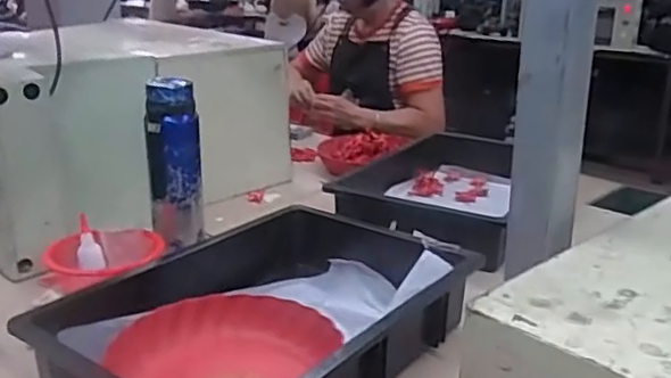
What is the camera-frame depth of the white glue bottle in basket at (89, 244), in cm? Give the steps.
Edges: (80, 213), (98, 270)
Physical size across the line of sight ≈ 8.3 cm
Apparent size = sqrt((98 - 80)^2 + (270 - 213)^2) = 60 px
Focal length ≈ 670 px
Distance from the camera = focal length * physical size / apparent size = 670 * 8.3 / 60 = 92.7 cm
